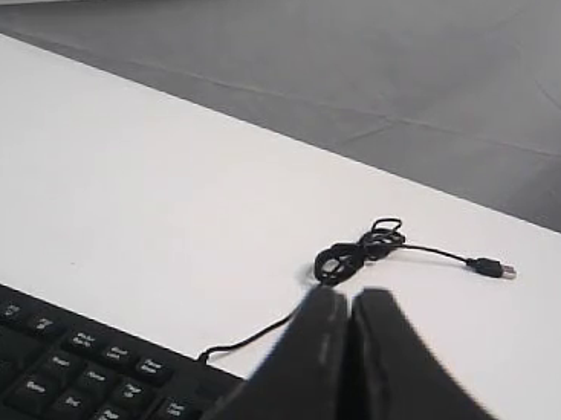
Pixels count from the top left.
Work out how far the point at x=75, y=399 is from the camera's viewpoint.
The camera is 37.2 cm from the point at x=75, y=399.

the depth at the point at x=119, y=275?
I'd say 50.8 cm.

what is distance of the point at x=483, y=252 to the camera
Estimated at 64.9 cm.

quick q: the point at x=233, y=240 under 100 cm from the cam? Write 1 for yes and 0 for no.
1

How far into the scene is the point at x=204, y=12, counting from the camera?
The point at x=204, y=12 sits about 124.2 cm away.

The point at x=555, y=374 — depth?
Around 52.1 cm.

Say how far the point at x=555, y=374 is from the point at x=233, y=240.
Looks like 25.1 cm.

